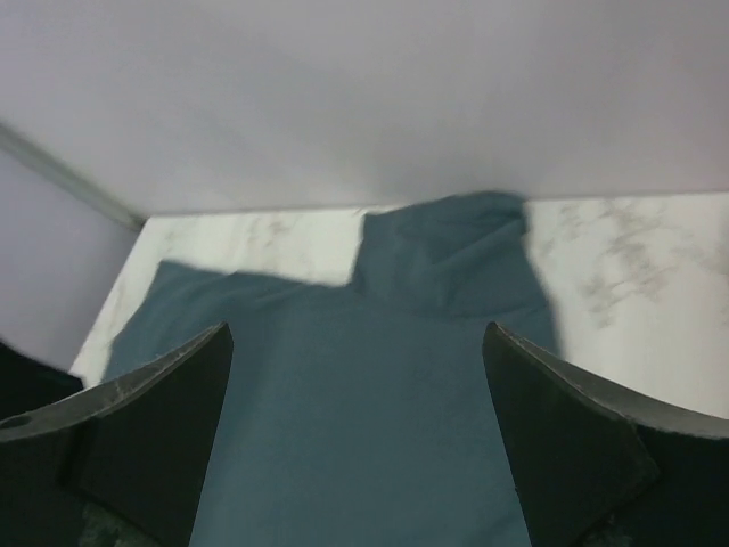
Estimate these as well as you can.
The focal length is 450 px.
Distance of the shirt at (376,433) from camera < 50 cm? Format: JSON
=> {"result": true}
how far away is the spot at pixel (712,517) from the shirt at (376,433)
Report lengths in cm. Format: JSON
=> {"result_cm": 39.3}
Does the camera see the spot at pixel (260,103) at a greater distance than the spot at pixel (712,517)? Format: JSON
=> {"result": true}
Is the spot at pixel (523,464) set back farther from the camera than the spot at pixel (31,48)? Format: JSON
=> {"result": false}
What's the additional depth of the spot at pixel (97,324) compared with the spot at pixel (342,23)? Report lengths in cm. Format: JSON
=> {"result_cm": 38.1}
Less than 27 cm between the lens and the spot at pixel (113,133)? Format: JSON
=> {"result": false}
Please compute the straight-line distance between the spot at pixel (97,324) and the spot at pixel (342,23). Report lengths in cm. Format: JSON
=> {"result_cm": 63.1}
